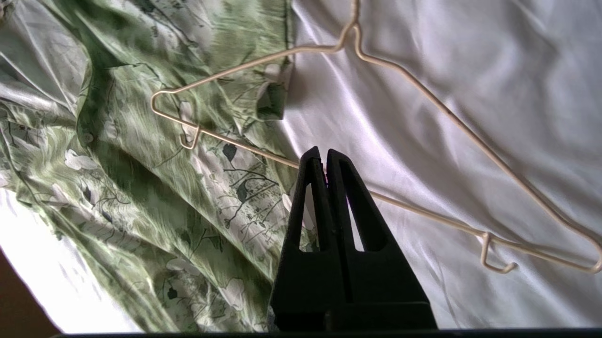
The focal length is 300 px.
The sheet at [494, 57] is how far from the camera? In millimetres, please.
189 millimetres.
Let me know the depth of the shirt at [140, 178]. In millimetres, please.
366 millimetres.
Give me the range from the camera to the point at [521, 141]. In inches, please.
7.8 inches.
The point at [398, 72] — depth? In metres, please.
0.215 metres.
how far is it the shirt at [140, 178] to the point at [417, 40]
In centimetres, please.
33.3 centimetres.
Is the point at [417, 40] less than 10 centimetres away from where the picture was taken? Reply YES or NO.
NO.
